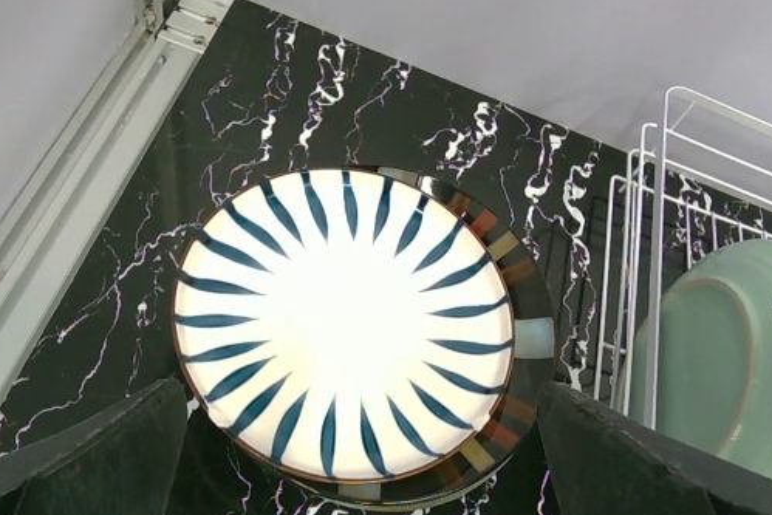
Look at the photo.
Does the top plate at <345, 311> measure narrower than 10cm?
nope
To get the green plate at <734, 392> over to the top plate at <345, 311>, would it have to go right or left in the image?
left
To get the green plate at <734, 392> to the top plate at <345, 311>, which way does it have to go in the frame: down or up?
up
